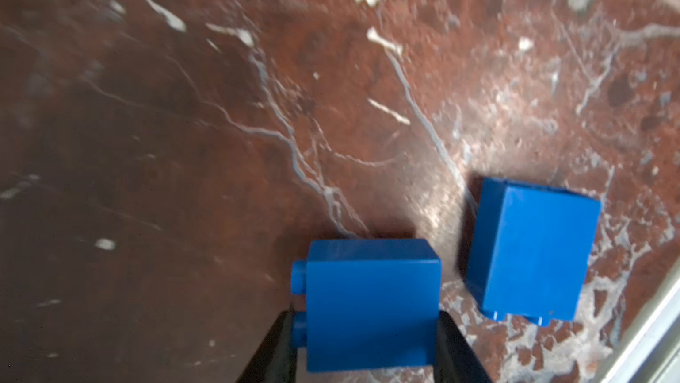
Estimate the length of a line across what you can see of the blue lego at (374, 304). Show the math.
True size ≈ 3.8 cm
Edges: (306, 306), (438, 304)
Apparent size = √((438 - 306)² + (306 - 304)²) = 132 px
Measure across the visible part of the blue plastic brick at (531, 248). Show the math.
True size ≈ 3.9 cm
Edges: (519, 314), (543, 186)
Apparent size = √((543 - 519)² + (314 - 186)²) = 130 px
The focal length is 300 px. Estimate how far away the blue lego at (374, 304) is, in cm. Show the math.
Depth = focal length × true size / apparent size = 300 × 3.8 / 132 = 8.6 cm
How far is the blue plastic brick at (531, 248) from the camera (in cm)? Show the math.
Depth = focal length × true size / apparent size = 300 × 3.9 / 130 = 9.0 cm
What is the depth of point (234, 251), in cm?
10.4
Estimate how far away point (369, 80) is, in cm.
9.9
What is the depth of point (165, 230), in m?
0.102
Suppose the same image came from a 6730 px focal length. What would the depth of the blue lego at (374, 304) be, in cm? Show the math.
Depth = focal length × true size / apparent size = 6730 × 3.8 / 132 = 193.7 cm
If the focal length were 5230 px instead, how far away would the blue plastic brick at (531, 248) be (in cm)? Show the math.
Depth = focal length × true size / apparent size = 5230 × 3.9 / 130 = 156.9 cm
